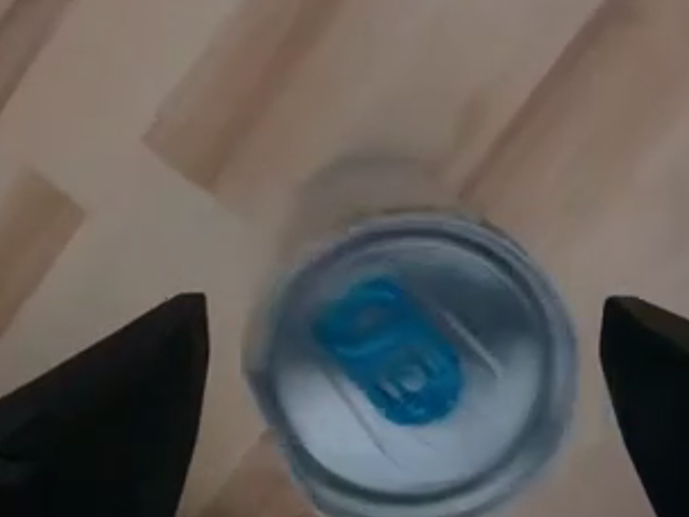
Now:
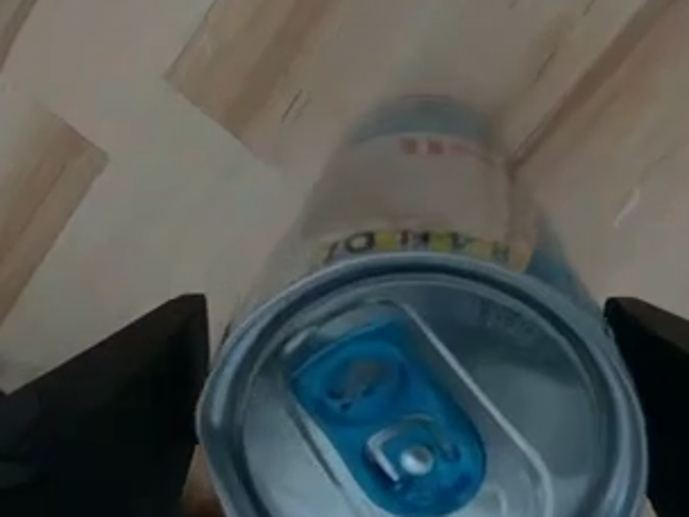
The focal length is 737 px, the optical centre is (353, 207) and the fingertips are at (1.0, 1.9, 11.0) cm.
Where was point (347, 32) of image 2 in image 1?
[304, 99]
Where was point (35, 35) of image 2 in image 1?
[24, 100]
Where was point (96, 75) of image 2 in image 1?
[79, 137]
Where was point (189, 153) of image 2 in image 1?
[163, 205]
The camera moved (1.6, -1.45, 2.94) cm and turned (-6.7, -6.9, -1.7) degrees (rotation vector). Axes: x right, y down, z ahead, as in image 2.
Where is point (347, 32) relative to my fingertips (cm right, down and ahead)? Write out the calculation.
In image 1: (304, 99)
Lens distortion: small
Corrected for the turn = (304, 99) rotated by (6.7, 6.9, 1.7) degrees = (397, 9)
Disparity in x = 397 − 347 = 50 px
Pixels from centre = 397 − 353 = 44 px
Depth = (focal length × move right − pixels from centre × move ahead) / disparity = (737 × 1.6 − 44 × 2.94) / 50 = (1179.2 − 129.36) / 50 = 1049.84 / 50 = 21.0 cm
Right of the camera = (x − centre x) × depth / focal length = (347 − 353) × 21.0 / 737 = -0.2 cm
Down from the camera = (y − centre y) × depth / focal length = (32 − 207) × 21.0 / 737 = -5.0 cm
Offset = (right, down, depth) − fingertips = (-0.2, -5.0, 21.0) − (1.0, 1.9, 11.0) = (-1.2, -6.9, 10.0) cm
Between the fingers? no
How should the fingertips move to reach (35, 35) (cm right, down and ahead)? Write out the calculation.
In image 1: (24, 100)
Lens distortion: small
Corrected for the turn = (24, 100) rotated by (6.7, 6.9, 1.7) degrees = (123, 9)
Disparity in x = 123 − 35 = 88 px
Pixels from centre = 123 − 353 = -230 px
Depth = (focal length × move right − pixels from centre × move ahead) / disparity = (737 × 1.6 − (-230) × 2.94) / 88 = (1179.2 − (-676.2)) / 88 = 1855.4 / 88 = 21.1 cm
Right of the camera = (x − centre x) × depth / focal length = (35 − 353) × 21.1 / 737 = -9.1 cm
Down from the camera = (y − centre y) × depth / focal length = (35 − 207) × 21.1 / 737 = -4.9 cm
Offset = (right, down, depth) − fingertips = (-9.1, -4.9, 21.1) − (1.0, 1.9, 11.0) = (-10.1, -6.8, 10.1) cm
Between the fingers? no
